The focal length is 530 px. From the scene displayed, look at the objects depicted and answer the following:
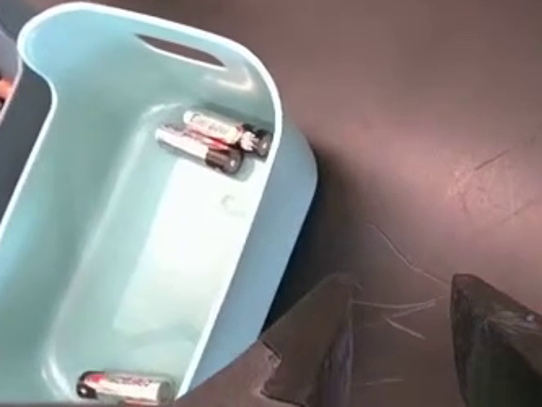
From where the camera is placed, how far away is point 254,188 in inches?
11.01

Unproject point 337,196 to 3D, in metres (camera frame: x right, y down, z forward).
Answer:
(0.034, -0.004, 0.262)

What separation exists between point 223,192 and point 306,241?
0.176 ft

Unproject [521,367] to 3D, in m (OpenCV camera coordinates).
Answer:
(0.033, 0.021, 0.065)

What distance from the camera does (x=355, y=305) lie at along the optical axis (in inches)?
9.76

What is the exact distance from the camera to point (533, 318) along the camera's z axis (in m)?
0.078

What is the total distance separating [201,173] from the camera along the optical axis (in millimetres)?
294

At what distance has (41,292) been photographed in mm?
303

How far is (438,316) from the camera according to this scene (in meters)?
0.230

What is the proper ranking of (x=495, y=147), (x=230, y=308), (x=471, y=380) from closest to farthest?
(x=471, y=380) → (x=230, y=308) → (x=495, y=147)

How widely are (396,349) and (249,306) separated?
0.070 m

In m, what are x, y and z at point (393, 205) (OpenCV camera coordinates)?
(0.059, 0.001, 0.249)

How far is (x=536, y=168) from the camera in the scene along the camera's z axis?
223 millimetres

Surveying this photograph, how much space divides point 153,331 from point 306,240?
3.81 inches

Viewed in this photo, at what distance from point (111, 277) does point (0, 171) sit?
0.262 feet

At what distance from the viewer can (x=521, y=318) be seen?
78 mm

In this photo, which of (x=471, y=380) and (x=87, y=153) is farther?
(x=87, y=153)

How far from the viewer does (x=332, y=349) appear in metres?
0.075

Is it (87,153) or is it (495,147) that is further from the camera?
(87,153)

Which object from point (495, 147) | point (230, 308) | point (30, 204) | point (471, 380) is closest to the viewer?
point (471, 380)

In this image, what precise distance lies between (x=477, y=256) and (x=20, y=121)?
245mm

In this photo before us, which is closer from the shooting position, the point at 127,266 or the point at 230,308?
the point at 230,308

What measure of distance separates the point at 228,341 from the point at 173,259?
92 mm
